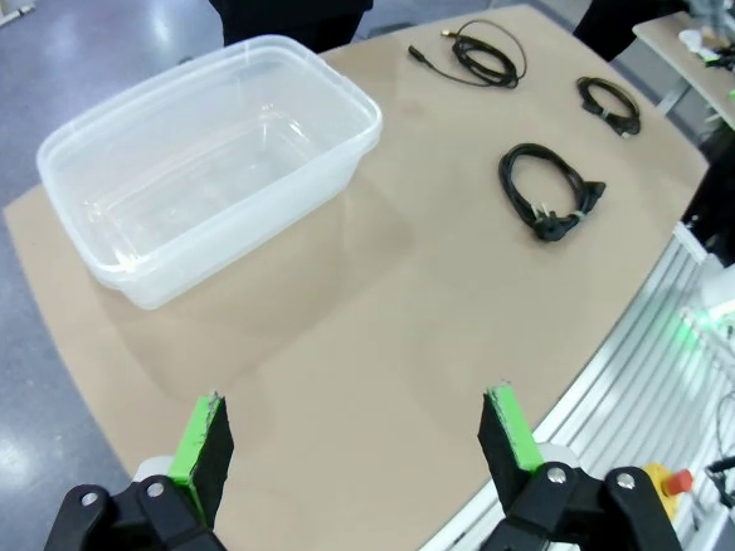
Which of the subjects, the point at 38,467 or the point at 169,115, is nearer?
the point at 169,115

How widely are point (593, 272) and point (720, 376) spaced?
1.636ft

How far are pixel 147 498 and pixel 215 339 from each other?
36.3 centimetres

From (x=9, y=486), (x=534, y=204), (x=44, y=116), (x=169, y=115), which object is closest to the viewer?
(x=169, y=115)

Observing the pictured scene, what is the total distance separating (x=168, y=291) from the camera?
413mm

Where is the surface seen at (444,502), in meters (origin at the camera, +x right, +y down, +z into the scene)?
(0.076, 0.220, 0.402)

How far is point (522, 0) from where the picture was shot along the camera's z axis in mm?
2763

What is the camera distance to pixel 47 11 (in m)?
2.000

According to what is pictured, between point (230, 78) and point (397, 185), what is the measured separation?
0.817 feet

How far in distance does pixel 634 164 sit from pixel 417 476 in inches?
27.00

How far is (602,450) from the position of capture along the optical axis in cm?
61.5

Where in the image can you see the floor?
[161,18]

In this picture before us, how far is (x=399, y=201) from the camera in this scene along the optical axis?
562mm

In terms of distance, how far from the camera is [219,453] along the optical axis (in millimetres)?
121

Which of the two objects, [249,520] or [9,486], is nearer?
[249,520]

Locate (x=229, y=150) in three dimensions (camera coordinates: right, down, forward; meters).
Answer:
(-0.171, -0.157, 0.538)

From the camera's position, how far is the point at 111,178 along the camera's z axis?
46.4 centimetres

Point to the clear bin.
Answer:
(227, 235)

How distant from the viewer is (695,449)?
64.5 cm
